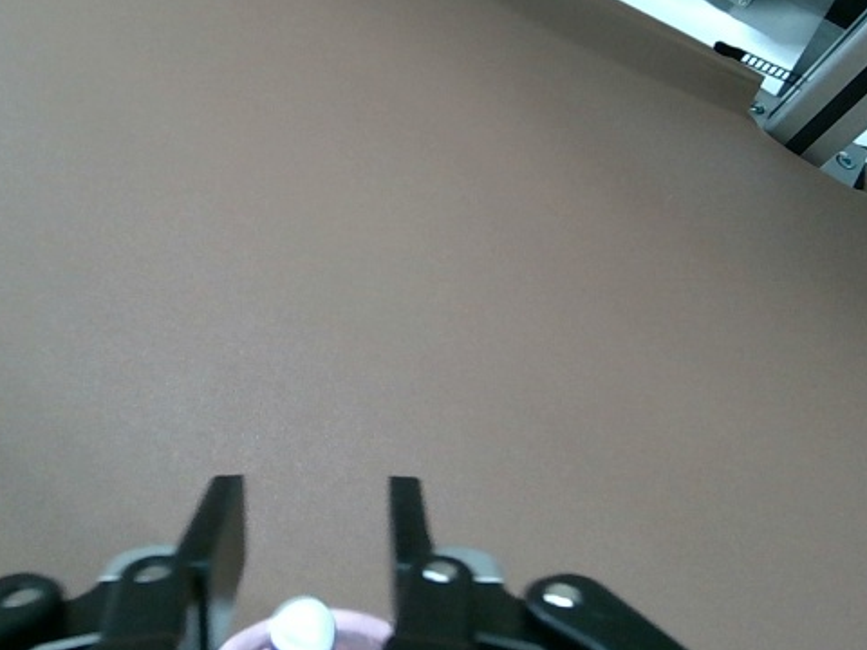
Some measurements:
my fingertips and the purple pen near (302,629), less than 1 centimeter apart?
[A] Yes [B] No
B
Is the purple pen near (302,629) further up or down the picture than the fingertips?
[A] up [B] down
B
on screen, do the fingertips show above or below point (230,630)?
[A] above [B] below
A
